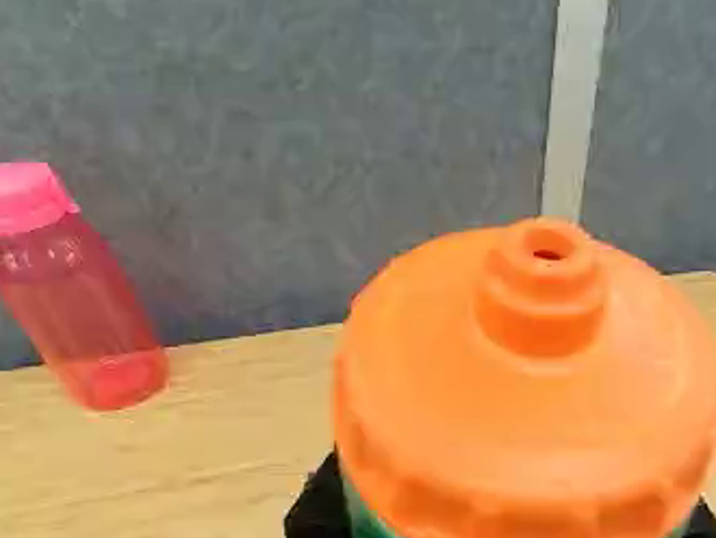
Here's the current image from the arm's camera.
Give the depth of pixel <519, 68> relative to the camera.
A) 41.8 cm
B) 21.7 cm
A
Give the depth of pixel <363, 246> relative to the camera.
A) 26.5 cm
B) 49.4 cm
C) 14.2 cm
B
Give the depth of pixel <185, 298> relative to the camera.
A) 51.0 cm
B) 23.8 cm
A
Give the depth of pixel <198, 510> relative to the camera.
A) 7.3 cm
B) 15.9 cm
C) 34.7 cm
C
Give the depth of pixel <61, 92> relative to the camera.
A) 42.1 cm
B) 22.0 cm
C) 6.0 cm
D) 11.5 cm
A
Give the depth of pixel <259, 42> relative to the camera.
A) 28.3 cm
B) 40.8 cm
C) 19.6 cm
B
